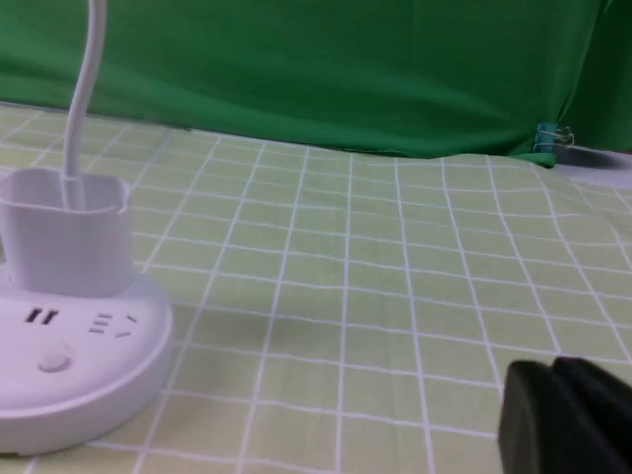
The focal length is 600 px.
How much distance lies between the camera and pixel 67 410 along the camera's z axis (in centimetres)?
27.9

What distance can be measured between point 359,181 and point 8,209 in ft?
1.118

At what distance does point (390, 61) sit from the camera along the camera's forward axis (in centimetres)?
60.0

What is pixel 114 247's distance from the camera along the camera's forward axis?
0.332 m

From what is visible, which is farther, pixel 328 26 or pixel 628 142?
pixel 628 142

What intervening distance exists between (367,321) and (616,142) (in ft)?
1.403

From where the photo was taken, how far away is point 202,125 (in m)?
0.644

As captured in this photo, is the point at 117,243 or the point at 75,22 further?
the point at 75,22

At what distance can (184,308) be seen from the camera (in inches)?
15.34

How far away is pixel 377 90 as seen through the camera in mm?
618

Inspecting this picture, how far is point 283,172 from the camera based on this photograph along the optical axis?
0.583 metres

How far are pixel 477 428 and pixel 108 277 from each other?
8.69 inches

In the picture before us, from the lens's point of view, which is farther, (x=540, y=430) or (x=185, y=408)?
(x=185, y=408)

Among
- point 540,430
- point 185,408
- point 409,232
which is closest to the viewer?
point 540,430

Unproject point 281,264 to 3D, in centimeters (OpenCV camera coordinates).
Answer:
(-2.6, 2.1, 44.5)

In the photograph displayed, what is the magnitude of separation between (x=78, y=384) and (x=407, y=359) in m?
0.187

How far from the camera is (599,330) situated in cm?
41.5

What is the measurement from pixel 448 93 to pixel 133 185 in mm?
324

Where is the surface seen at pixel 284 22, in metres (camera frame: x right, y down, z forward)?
(-0.030, -0.210, 0.590)

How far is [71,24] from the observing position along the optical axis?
2.006 ft

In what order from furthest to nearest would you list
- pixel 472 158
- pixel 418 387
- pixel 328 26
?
pixel 472 158 → pixel 328 26 → pixel 418 387

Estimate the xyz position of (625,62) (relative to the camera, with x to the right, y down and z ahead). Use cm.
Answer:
(31.6, -17.8, 60.8)
